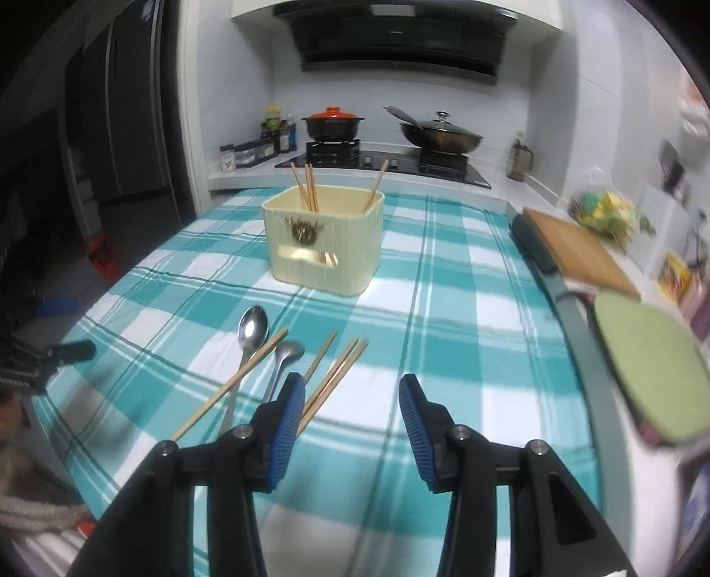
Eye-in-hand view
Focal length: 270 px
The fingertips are 14cm off the table.
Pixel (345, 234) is 10cm above the table.
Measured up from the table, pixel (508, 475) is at 17cm.
